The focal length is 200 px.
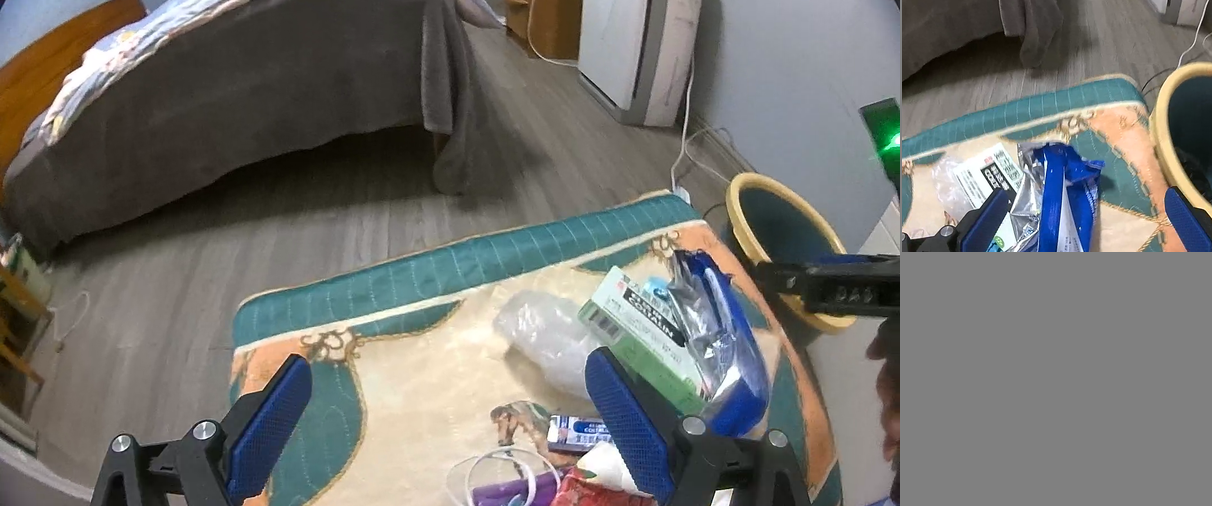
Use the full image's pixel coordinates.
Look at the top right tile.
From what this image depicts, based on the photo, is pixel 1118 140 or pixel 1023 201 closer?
pixel 1023 201

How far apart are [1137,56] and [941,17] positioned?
0.73 metres

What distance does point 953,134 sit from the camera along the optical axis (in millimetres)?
287

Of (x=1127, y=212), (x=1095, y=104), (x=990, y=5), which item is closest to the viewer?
(x=1127, y=212)

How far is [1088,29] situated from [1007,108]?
0.64 metres

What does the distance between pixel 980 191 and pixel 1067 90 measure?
0.18 meters

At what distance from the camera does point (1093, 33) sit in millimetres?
730

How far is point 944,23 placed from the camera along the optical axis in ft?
1.83

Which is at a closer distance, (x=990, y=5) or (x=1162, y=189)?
(x=1162, y=189)

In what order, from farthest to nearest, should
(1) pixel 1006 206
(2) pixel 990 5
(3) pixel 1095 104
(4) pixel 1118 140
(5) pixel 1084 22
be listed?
(5) pixel 1084 22 > (2) pixel 990 5 > (3) pixel 1095 104 > (4) pixel 1118 140 > (1) pixel 1006 206

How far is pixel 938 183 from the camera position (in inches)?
7.99

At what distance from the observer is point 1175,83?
8.66 inches

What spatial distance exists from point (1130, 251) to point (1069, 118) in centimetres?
17.7

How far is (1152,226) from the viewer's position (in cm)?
16.7

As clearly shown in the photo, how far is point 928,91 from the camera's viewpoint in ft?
2.55

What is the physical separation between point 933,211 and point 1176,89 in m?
0.40

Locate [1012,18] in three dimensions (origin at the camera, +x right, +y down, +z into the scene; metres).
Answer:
(-0.146, -0.329, 0.524)

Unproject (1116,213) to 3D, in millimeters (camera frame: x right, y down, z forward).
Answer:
(62, 93, 186)

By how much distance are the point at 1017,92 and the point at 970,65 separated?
0.34 meters

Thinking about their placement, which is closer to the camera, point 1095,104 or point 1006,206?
point 1006,206

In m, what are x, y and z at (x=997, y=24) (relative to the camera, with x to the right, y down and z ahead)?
(-0.206, -0.335, 0.566)

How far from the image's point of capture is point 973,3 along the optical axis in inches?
19.69

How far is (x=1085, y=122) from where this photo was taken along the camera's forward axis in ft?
0.81
